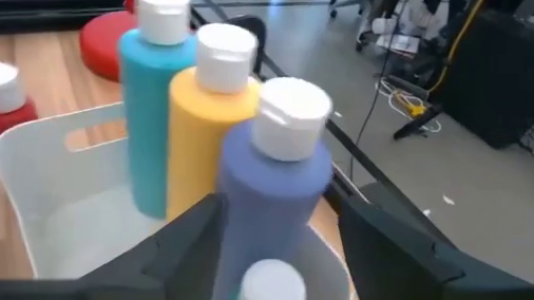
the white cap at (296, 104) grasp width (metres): 0.025
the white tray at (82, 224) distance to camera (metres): 0.258
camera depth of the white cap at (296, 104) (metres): 0.127
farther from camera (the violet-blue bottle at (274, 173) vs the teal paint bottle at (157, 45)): teal paint bottle
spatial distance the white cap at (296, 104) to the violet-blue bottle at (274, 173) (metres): 0.029
